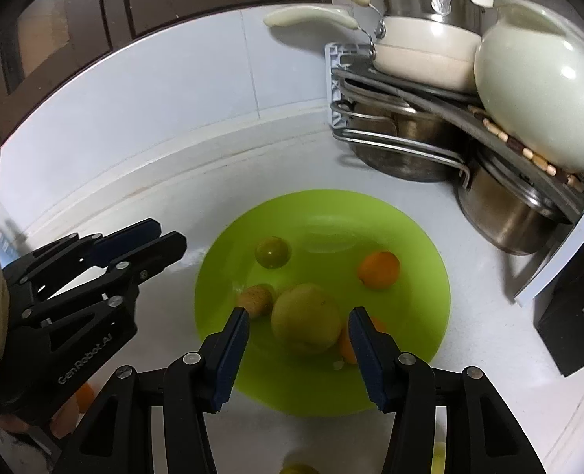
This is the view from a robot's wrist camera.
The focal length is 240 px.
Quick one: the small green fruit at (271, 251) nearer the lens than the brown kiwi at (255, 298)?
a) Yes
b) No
b
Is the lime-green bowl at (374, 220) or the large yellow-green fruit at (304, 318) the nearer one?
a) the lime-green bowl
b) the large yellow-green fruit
b
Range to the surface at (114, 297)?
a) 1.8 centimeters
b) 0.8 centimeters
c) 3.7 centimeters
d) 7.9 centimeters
d
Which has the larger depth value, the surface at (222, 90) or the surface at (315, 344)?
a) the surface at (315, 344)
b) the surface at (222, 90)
b
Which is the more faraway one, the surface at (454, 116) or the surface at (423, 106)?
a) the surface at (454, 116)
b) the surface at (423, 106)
b
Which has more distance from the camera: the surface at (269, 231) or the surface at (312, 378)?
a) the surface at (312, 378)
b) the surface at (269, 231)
b
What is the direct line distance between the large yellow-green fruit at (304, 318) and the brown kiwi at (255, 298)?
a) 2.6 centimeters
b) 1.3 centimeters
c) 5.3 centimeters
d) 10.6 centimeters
c
